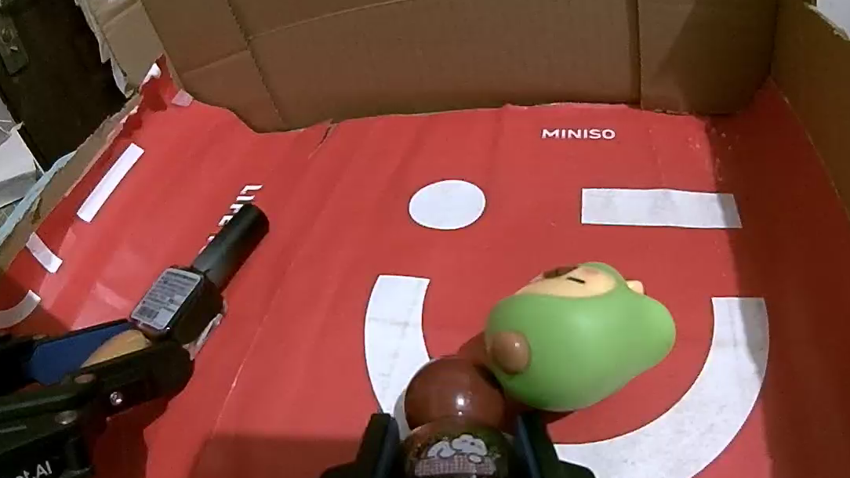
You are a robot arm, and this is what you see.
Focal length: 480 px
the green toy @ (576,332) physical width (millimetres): 42
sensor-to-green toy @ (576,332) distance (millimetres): 104
